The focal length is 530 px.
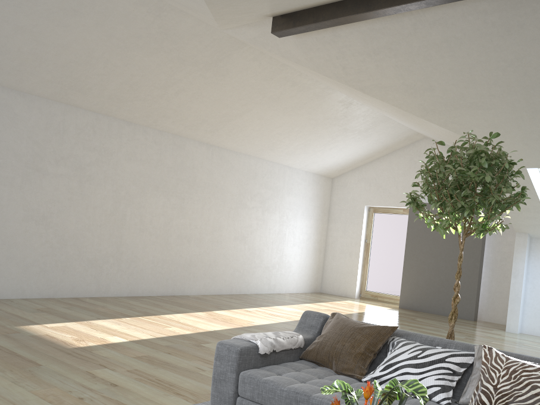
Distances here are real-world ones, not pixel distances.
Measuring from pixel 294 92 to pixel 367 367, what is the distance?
6123mm

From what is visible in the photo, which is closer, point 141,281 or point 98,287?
point 98,287

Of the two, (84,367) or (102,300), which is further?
(102,300)

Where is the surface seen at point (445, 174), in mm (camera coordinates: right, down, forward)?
(1095, -177, 3257)

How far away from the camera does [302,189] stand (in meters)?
11.9

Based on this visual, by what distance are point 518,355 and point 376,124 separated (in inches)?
310

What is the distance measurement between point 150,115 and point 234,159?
86.9 inches

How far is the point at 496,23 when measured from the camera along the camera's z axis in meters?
5.09

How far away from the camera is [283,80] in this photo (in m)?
8.18

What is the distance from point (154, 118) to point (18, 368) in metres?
5.26

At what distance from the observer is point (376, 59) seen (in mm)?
6213

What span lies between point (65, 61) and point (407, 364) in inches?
231

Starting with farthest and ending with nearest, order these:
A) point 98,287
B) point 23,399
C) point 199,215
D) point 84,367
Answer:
1. point 199,215
2. point 98,287
3. point 84,367
4. point 23,399

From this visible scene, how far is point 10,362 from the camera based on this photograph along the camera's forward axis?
13.7 feet

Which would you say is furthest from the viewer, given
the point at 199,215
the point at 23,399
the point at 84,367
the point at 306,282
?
the point at 306,282

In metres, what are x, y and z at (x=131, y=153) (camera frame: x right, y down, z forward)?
(-2.19, -0.77, 8.63)

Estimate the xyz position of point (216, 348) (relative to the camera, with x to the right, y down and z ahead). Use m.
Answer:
(-0.32, 0.87, 3.11)

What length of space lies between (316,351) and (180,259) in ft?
21.0

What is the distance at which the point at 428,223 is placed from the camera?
3.53 m

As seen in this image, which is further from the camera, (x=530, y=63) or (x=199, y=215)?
(x=199, y=215)

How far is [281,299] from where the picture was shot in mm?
10244

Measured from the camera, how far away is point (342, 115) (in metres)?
9.63

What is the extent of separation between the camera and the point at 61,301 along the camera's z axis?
745cm
